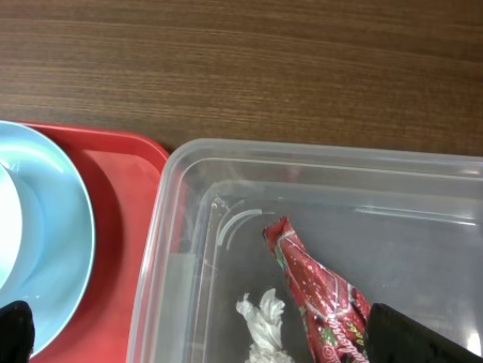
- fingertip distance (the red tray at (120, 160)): 0.191 m.
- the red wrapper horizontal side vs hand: Right.
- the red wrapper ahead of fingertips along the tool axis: 0.093 m.
